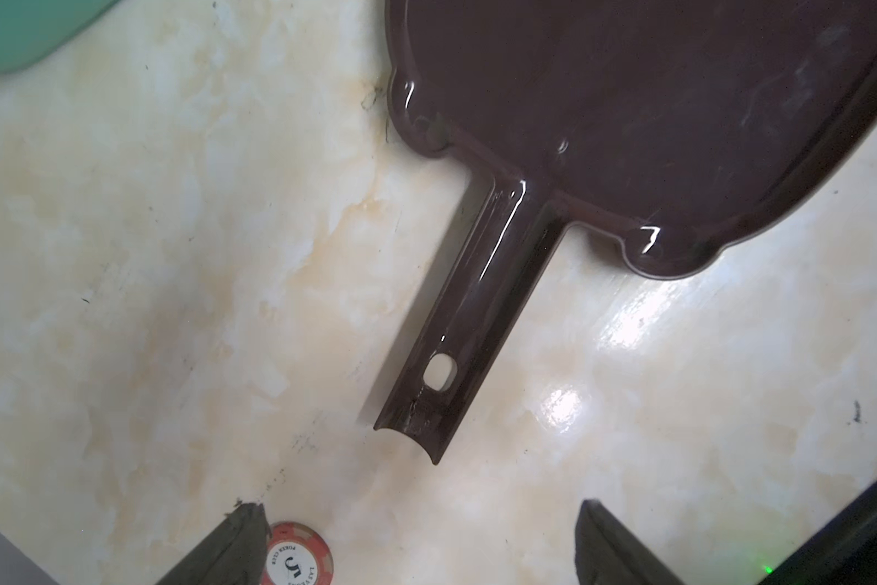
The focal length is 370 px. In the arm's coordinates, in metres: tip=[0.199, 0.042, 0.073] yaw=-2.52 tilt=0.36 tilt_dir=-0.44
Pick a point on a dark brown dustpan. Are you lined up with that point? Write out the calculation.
Dark brown dustpan: at (658, 122)
Where the gripper would land: (439, 417)
Gap right in the image ~ 0.077 m
Gap up in the image ~ 0.109 m
Image right, in the arm's axes = (cos(yaw), sin(yaw)) = (cos(-2.52), sin(-2.52)) = (-0.813, -0.582)
Image up, in the arm's axes = (-sin(yaw), cos(yaw)) = (0.582, -0.813)
Move = gap right * image right + gap up * image up = 0.077 * (-0.813, -0.582) + 0.109 * (0.582, -0.813) = (0.001, -0.133) m
Goal = tip + move = (0.199, 0.042) + (0.001, -0.133) = (0.200, -0.091) m
Distance to move = sqrt(0.001**2 + (-0.133)**2) = 0.133 m
Lined up (within 0.02 m)? 0.133 >= 0.02, so no
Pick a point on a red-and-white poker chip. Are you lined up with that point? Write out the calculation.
Red-and-white poker chip: at (297, 573)
Where the gripper would land: (439, 417)
Gap right in the image ~ -0.068 m
Gap up in the image ~ -0.080 m
Image right, in the arm's axes = (cos(yaw), sin(yaw)) = (cos(-2.52), sin(-2.52)) = (-0.813, -0.582)
Image up, in the arm's axes = (-sin(yaw), cos(yaw)) = (0.582, -0.813)
Move = gap right * image right + gap up * image up = -0.068 * (-0.813, -0.582) + (-0.080) * (0.582, -0.813) = (0.009, 0.105) m
Goal = tip + move = (0.199, 0.042) + (0.009, 0.105) = (0.208, 0.147) m
Distance to move = sqrt(0.009**2 + 0.105**2) = 0.105 m
Lined up (within 0.02 m)? 0.105 >= 0.02, so no
